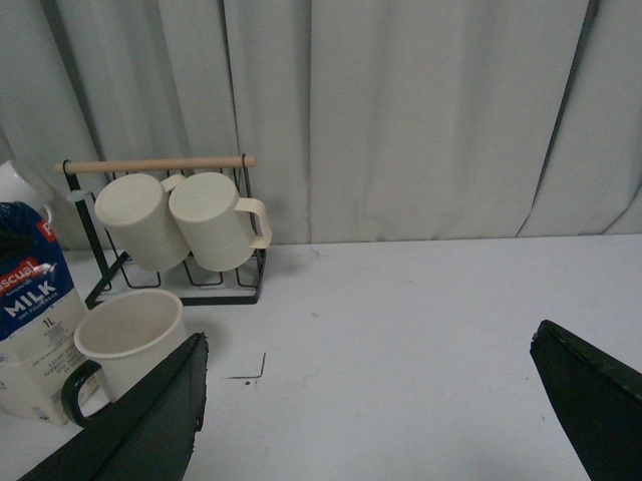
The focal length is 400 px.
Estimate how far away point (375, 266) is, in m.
0.594
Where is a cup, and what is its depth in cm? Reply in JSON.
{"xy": [211, 212], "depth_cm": 42.2}
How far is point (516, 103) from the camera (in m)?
0.506
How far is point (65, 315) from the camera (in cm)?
34.7
